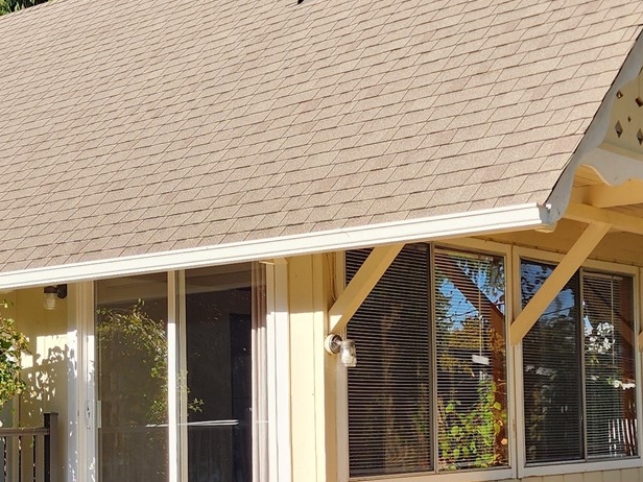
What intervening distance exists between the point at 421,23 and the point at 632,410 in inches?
151

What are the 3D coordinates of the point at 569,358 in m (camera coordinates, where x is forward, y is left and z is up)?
(9.22, -1.90, -0.90)

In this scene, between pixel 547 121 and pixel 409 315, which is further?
pixel 409 315

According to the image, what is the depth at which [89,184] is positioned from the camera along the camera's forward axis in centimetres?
884

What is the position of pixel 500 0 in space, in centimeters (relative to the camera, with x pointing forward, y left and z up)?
(786, -114, 151)

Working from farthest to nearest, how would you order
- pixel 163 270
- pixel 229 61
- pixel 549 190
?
1. pixel 229 61
2. pixel 163 270
3. pixel 549 190

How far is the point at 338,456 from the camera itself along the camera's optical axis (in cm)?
723

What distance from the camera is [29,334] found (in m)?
9.04

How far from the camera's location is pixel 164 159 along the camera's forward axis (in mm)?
8551

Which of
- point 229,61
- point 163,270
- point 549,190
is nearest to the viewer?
point 549,190

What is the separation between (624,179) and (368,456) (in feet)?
7.52

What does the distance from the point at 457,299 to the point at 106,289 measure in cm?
242

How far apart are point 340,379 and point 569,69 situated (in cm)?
224

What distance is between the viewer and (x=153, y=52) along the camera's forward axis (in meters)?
10.7

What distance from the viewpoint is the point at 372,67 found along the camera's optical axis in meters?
8.10

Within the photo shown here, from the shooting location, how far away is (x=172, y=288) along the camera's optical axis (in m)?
8.09

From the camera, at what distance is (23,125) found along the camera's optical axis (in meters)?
10.8

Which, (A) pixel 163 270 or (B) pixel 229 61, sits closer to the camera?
(A) pixel 163 270

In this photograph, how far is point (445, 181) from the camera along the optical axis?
251 inches

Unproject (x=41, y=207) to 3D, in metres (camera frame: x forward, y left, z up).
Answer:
(8.89, 2.00, 0.23)

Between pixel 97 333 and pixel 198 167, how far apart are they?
4.65ft

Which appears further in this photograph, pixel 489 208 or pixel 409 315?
pixel 409 315

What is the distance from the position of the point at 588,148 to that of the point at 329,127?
2088mm
